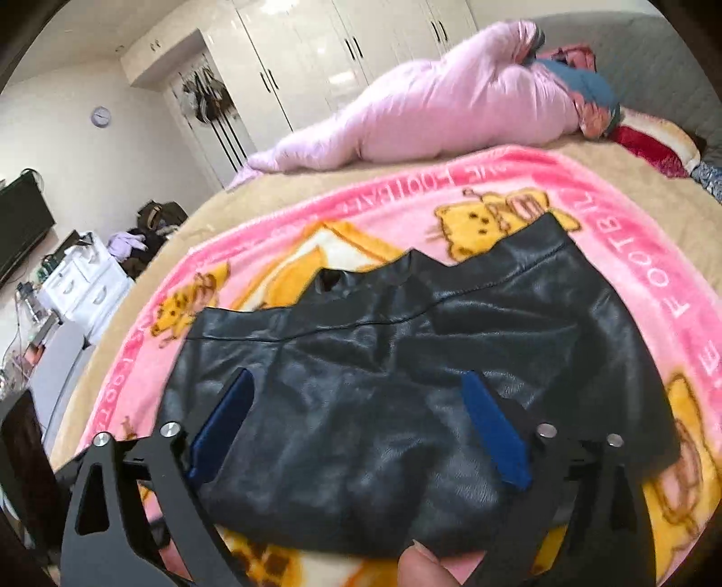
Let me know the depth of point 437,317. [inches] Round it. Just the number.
8
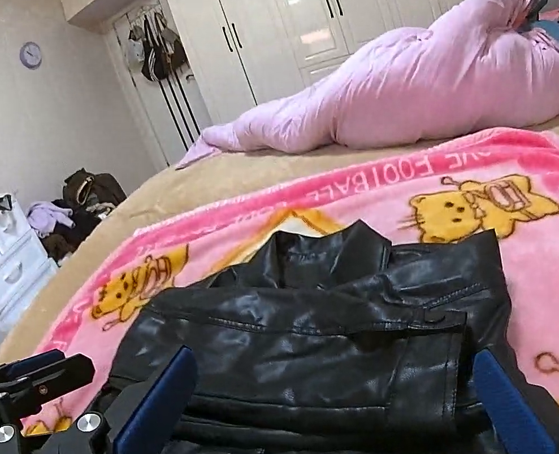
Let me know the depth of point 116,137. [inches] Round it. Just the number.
119
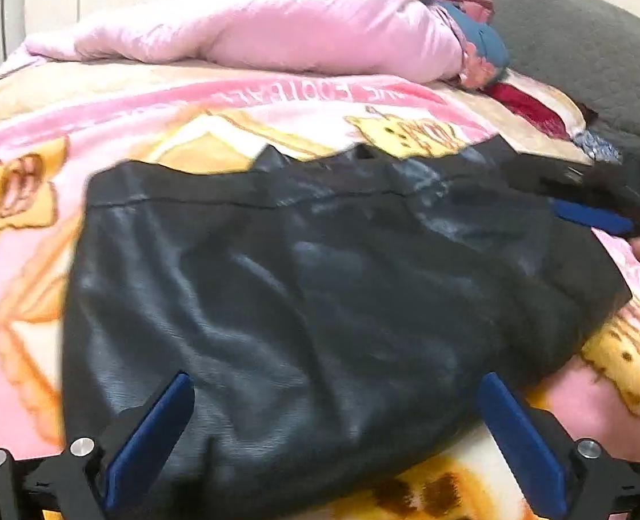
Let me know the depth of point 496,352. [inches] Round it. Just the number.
7
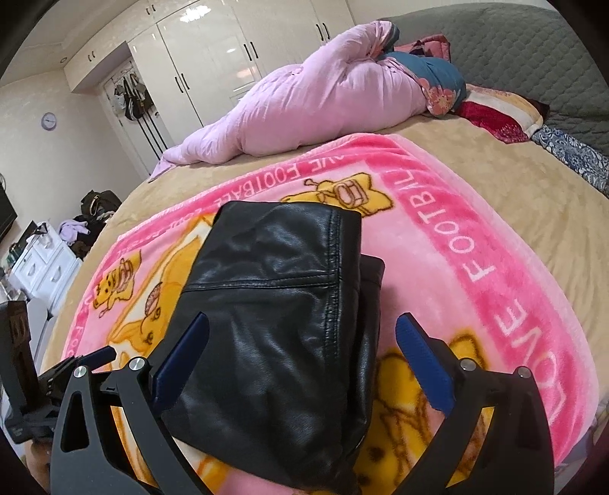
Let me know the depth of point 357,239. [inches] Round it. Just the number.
8
